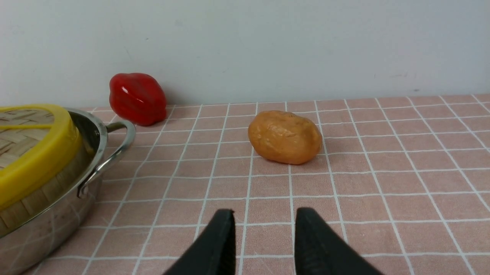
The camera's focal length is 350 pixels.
Suppose the lid stays put and the potato is blown away from it. Would the potato drift to the right in the photo? Return JSON. -> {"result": "yes"}
Which side of the potato is the inner side, facing the lid, in the image, left or right? Return JSON. -> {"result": "left"}
Swinging the camera to the left, is the pot at pixel (36, 238) lost from view later or earlier than the middle of the current shot? Return JSON. -> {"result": "later"}
Drag the pot at pixel (36, 238) horizontally toward the nearest side edge of the frame. Which of its sides is at the front, left or right? Return JSON. -> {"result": "left"}
